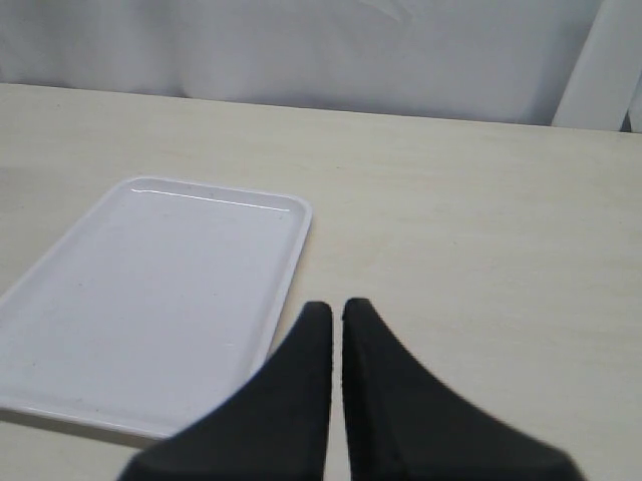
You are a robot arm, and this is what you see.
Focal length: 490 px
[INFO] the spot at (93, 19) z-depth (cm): 64.7
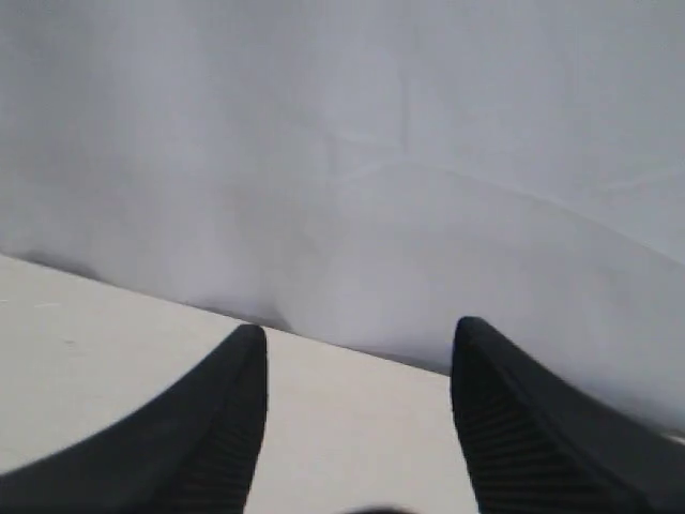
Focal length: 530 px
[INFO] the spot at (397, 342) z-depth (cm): 41.4
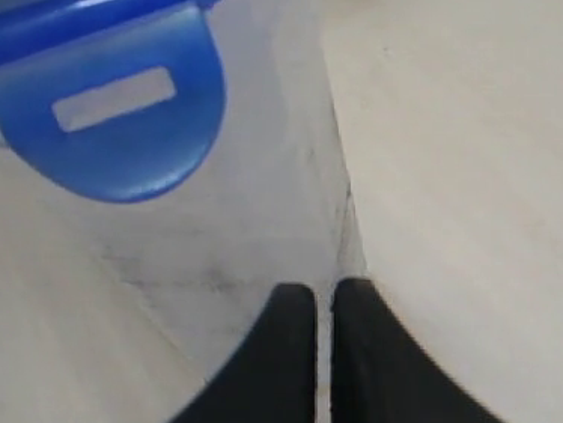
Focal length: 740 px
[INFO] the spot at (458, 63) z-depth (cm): 33.0
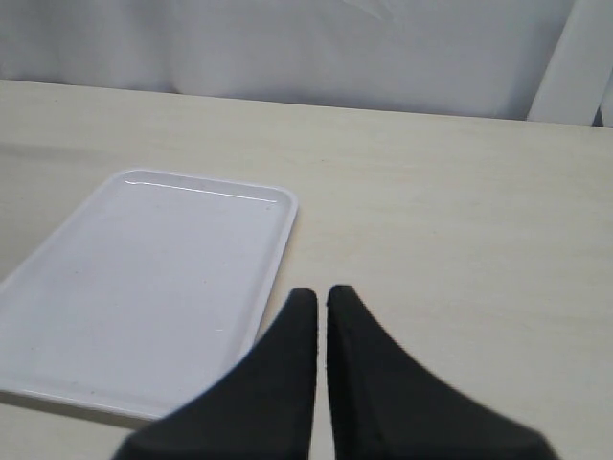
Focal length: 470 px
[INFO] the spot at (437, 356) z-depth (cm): 33.2
